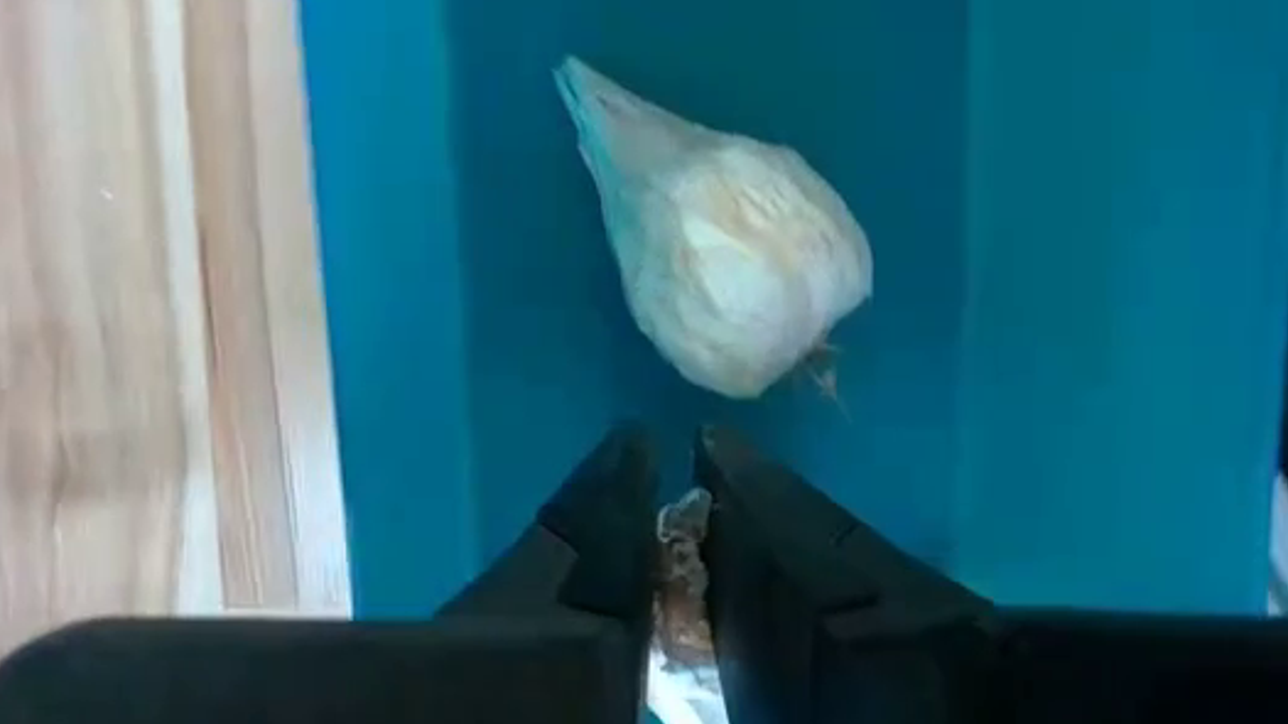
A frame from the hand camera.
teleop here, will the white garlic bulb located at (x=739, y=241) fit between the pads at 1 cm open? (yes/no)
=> No
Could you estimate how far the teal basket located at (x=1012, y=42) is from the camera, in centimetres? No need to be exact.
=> Around 16 cm
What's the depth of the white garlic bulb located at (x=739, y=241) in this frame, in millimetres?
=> Around 122 mm
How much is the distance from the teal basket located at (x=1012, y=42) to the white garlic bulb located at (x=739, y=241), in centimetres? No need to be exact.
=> Around 9 cm
